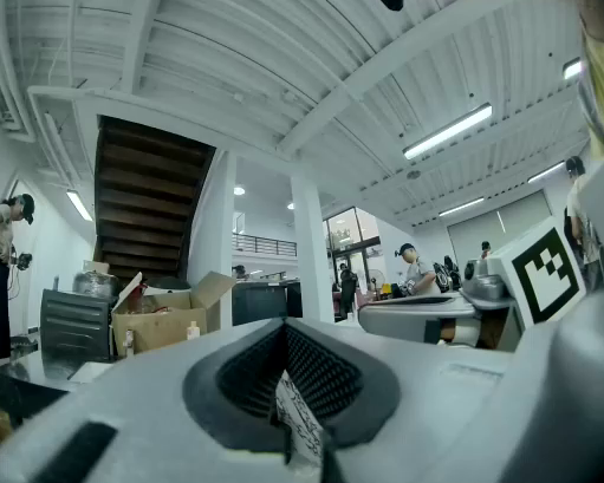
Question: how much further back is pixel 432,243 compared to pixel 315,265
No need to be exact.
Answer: 313 cm

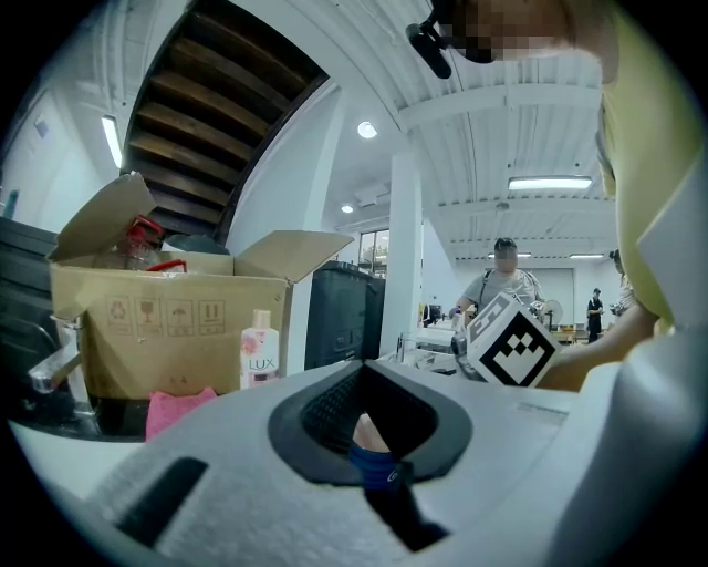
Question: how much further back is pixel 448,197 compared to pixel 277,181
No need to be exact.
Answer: 142 cm

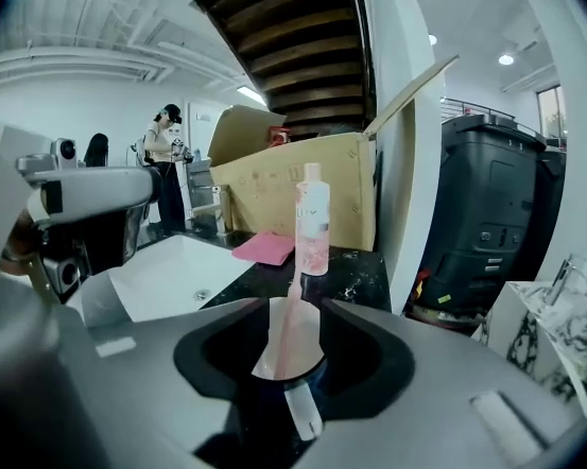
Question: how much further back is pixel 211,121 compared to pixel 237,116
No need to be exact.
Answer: 186 cm

